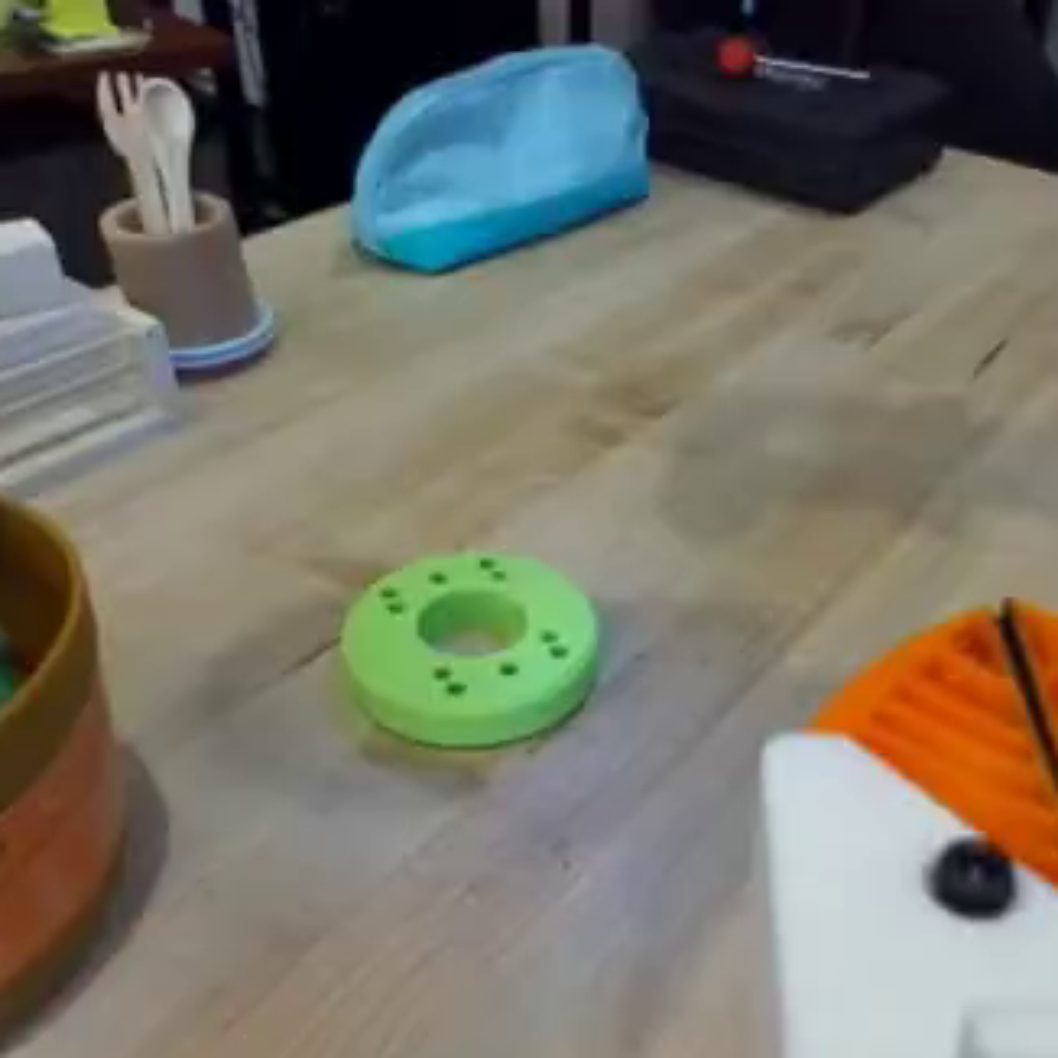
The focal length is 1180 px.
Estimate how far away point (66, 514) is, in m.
0.477
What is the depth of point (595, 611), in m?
0.452
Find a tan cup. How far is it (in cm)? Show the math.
Location: (183, 277)
Opposite edges: (122, 285), (241, 254)
Apparent size = √((241 - 122)² + (285 - 254)²) = 123 px
Physical size ≈ 5.5 cm
Distance = focal length × physical size / apparent size = 1180 × 5.5 / 123 = 52.8 cm
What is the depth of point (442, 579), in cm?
43.6
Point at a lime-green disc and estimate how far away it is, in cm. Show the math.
Location: (472, 627)
Opposite edges: (342, 649), (595, 649)
Apparent size = 595 - 342 = 253 px
Physical size ≈ 8.5 cm
Distance = focal length × physical size / apparent size = 1180 × 8.5 / 253 = 39.6 cm
